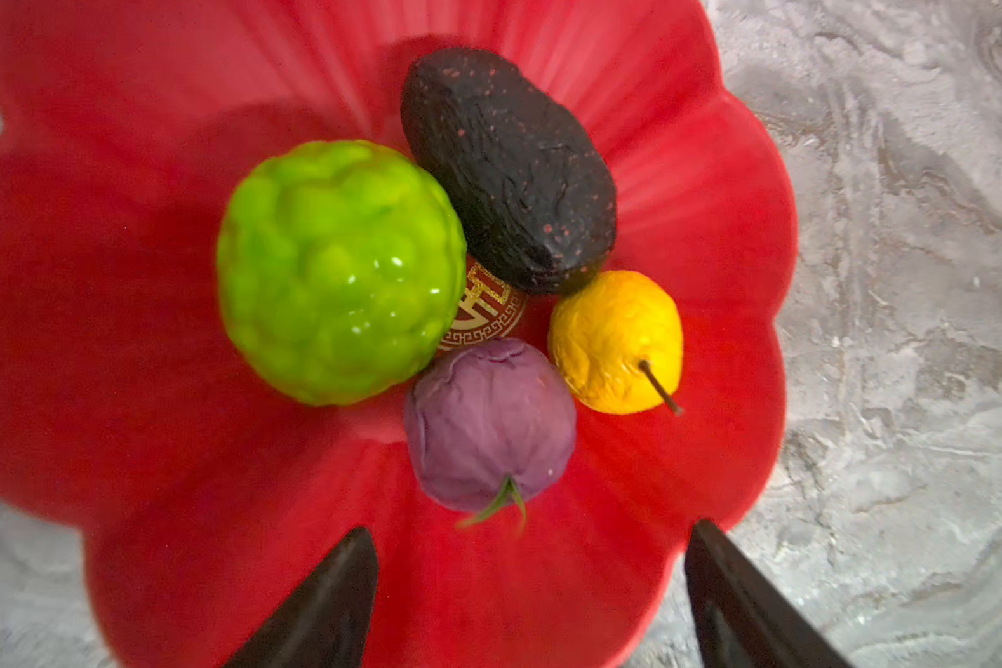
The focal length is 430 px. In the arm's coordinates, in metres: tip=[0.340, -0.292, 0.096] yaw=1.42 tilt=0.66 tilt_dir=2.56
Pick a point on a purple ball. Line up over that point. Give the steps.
Purple ball: pixel (490, 422)
Going straight down, the gripper lands at: (494, 506)
Offset right in the picture ≈ -0.002 m
Offset up in the picture ≈ 0.022 m
Picture right, in the arm's axes = (cos(yaw), sin(yaw)) = (cos(1.42), sin(1.42)) = (0.150, 0.989)
Picture up, in the arm's axes = (-sin(yaw), cos(yaw)) = (-0.989, 0.150)
Move = offset right × picture right + offset up × picture up = -0.002 × (0.150, 0.989) + 0.022 × (-0.989, 0.150) = (-0.022, 0.001) m
Goal = tip + move = (0.340, -0.292) + (-0.022, 0.001) = (0.318, -0.291) m
Distance to move = √((-0.022)² + 0.001²) = 0.022 m
Already lined up (within 0.02 m)? 0.022 ≥ 0.02, so no
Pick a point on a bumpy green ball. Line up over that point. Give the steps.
Bumpy green ball: pixel (338, 270)
Going straight down, the gripper lands at: (494, 506)
Offset right in the picture ≈ -0.042 m
Offset up in the picture ≈ 0.057 m
Picture right, in the arm's axes = (cos(yaw), sin(yaw)) = (cos(1.42), sin(1.42)) = (0.150, 0.989)
Picture up, in the arm's axes = (-sin(yaw), cos(yaw)) = (-0.989, 0.150)
Move = offset right × picture right + offset up × picture up = -0.042 × (0.150, 0.989) + 0.057 × (-0.989, 0.150) = (-0.063, -0.033) m
Goal = tip + move = (0.340, -0.292) + (-0.063, -0.033) = (0.277, -0.325) m
Distance to move = √((-0.063)² + (-0.033)²) = 0.071 m
Already lined up (within 0.02 m)? 0.071 ≥ 0.02, so no
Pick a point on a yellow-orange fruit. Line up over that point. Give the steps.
Yellow-orange fruit: pixel (616, 340)
Going straight down, the gripper lands at: (494, 506)
Offset right in the picture ≈ 0.039 m
Offset up in the picture ≈ 0.044 m
Picture right, in the arm's axes = (cos(yaw), sin(yaw)) = (cos(1.42), sin(1.42)) = (0.150, 0.989)
Picture up, in the arm's axes = (-sin(yaw), cos(yaw)) = (-0.989, 0.150)
Move = offset right × picture right + offset up × picture up = 0.039 × (0.150, 0.989) + 0.044 × (-0.989, 0.150) = (-0.038, 0.045) m
Goal = tip + move = (0.340, -0.292) + (-0.038, 0.045) = (0.302, -0.247) m
Distance to move = √((-0.038)² + 0.045²) = 0.059 m
Already lined up (within 0.02 m)? 0.059 ≥ 0.02, so no
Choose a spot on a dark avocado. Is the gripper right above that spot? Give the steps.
Dark avocado: pixel (506, 168)
Going straight down, the gripper lands at: (494, 506)
Offset right in the picture ≈ 0.000 m
Offset up in the picture ≈ 0.091 m
Picture right, in the arm's axes = (cos(yaw), sin(yaw)) = (cos(1.42), sin(1.42)) = (0.150, 0.989)
Picture up, in the arm's axes = (-sin(yaw), cos(yaw)) = (-0.989, 0.150)
Move = offset right × picture right + offset up × picture up = 0.000 × (0.150, 0.989) + 0.091 × (-0.989, 0.150) = (-0.090, 0.014) m
Goal = tip + move = (0.340, -0.292) + (-0.090, 0.014) = (0.250, -0.278) m
Distance to move = √((-0.090)² + 0.014²) = 0.091 m
Lined up (within 0.02 m)? 0.091 ≥ 0.02, so no
